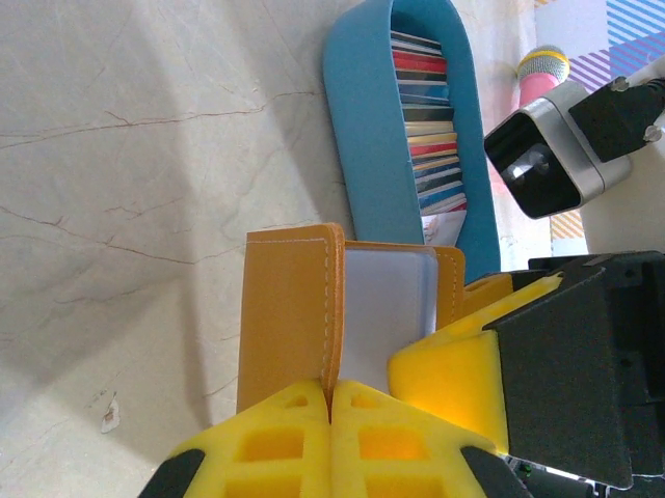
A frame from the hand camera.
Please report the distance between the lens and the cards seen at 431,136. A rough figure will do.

23 cm

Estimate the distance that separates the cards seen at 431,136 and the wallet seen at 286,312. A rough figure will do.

17 cm

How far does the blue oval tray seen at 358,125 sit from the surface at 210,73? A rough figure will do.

7 cm

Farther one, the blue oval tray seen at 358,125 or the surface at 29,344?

The blue oval tray seen at 358,125

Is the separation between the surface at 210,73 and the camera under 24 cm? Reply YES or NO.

YES

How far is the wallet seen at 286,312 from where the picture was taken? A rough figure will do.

10 cm

